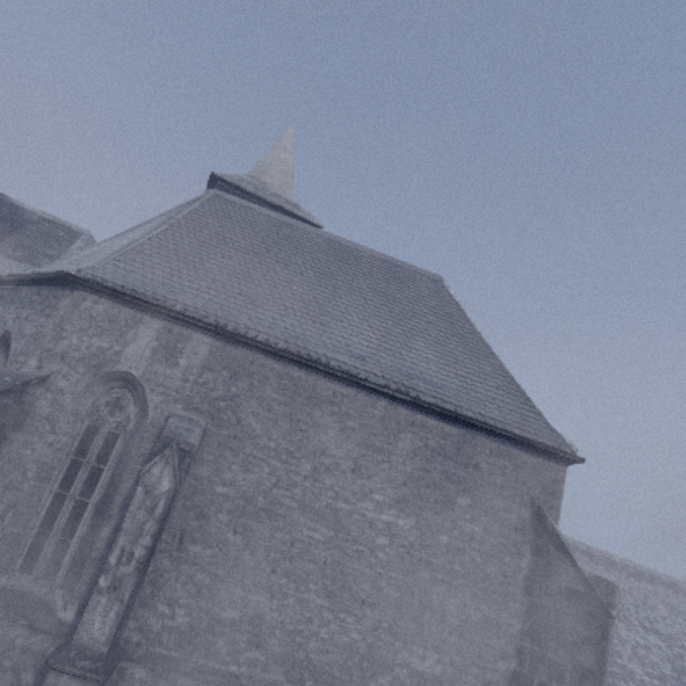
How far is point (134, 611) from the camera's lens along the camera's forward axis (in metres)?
8.12

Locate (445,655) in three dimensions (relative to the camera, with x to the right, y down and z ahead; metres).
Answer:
(1.71, 5.29, 8.89)

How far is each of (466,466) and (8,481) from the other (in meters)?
7.90

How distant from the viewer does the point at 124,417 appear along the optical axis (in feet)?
30.1

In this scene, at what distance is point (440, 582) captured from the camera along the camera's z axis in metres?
9.23

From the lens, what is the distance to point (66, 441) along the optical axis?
28.8 ft

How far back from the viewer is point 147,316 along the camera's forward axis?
9.52m

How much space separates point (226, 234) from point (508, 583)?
31.3 feet

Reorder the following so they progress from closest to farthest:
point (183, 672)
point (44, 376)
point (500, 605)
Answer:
point (183, 672) → point (44, 376) → point (500, 605)

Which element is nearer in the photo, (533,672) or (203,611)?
(203,611)

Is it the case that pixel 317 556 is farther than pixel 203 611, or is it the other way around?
pixel 317 556

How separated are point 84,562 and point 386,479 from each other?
520 cm

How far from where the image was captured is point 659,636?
27224 millimetres

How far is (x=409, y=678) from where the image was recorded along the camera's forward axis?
8.68 m

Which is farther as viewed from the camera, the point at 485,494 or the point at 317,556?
the point at 485,494

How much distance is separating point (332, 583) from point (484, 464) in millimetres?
3570

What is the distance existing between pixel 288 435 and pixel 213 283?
3625 millimetres

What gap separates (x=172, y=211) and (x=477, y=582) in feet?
35.2

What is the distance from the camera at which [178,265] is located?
1084 cm

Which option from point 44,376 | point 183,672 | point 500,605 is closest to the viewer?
point 183,672

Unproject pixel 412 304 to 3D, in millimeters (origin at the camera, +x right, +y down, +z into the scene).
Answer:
(1698, -963, 13012)

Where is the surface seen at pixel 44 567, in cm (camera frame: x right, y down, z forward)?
(-481, 360, 826)

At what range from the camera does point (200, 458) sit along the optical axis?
8.99 meters
